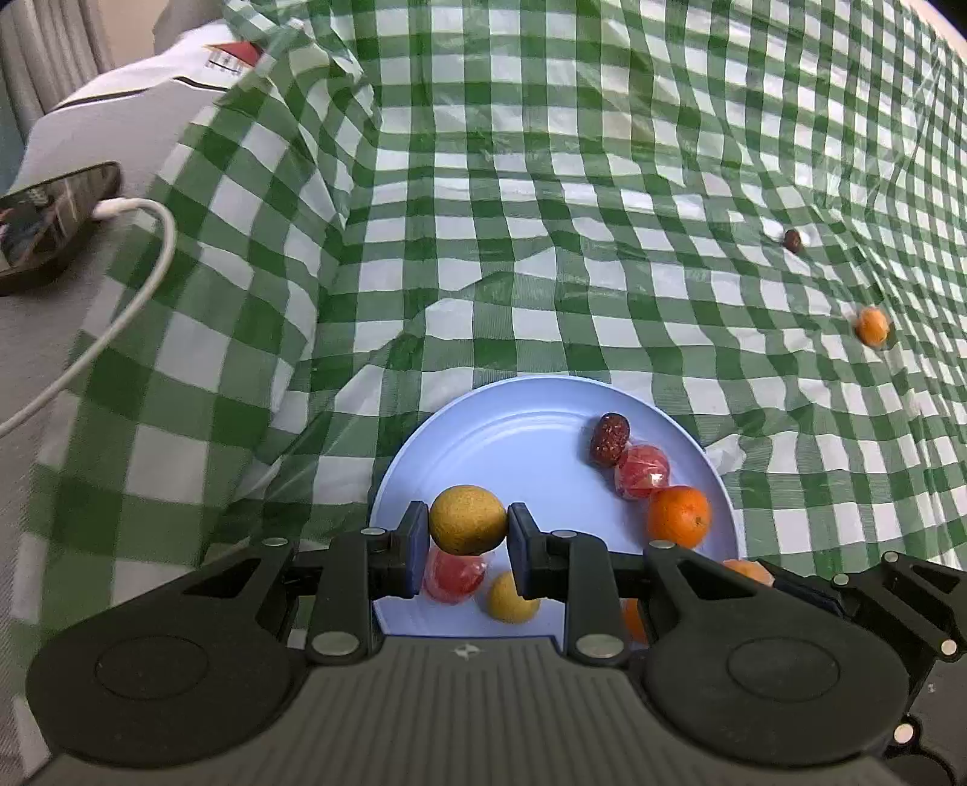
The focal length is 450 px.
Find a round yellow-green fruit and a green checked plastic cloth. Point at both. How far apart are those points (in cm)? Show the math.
Round yellow-green fruit: at (468, 519), depth: about 13.6 cm
Green checked plastic cloth: at (434, 200), depth: about 37.7 cm
Difference in the image plane: about 22.1 cm
Depth difference = 37.7 - 13.6 = 24.1 cm
Straight-line distance = sqrt(difference in the image plane^2 + depth difference^2) = sqrt(22.1^2 + 24.1^2) = 32.7 cm
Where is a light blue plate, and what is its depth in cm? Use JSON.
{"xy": [515, 438], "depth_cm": 25.4}
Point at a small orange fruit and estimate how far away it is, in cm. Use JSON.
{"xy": [680, 514], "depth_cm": 21.1}
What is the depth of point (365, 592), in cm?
7.4
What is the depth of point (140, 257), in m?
0.16
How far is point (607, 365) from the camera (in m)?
0.30
